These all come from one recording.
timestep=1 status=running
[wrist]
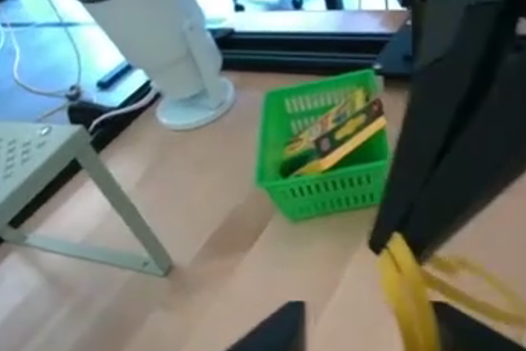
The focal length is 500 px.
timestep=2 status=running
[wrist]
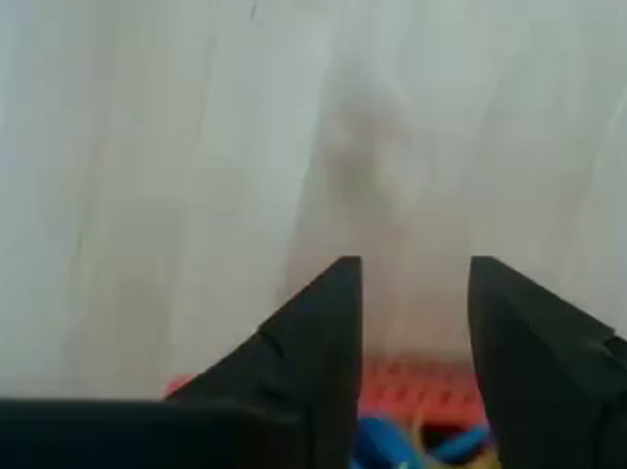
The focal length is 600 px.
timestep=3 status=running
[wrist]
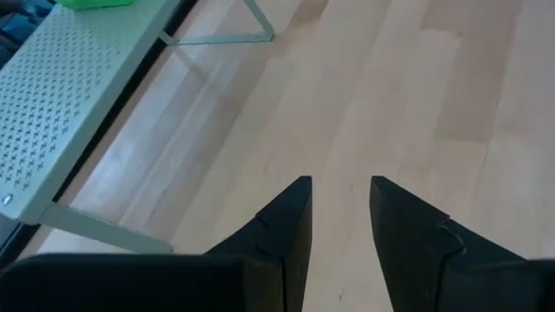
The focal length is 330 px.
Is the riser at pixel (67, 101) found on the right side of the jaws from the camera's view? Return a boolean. false
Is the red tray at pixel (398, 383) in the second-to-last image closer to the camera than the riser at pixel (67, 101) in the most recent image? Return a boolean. true
